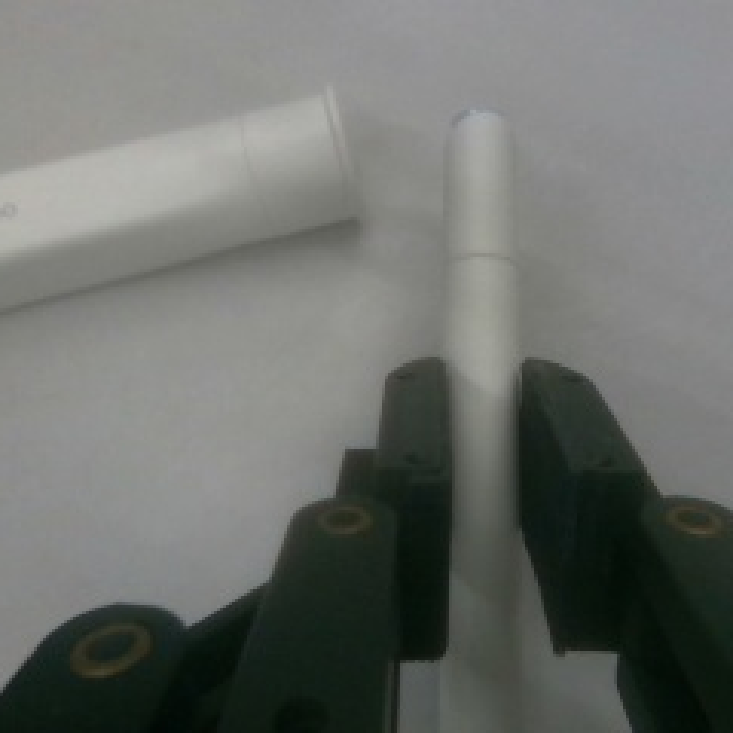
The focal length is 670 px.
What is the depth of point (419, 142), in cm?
15.0
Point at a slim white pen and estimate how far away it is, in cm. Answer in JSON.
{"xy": [481, 664], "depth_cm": 8.2}
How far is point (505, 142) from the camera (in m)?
0.10
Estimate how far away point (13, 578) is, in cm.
12.5
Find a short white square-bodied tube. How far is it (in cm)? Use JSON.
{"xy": [7, 239], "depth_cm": 12.1}
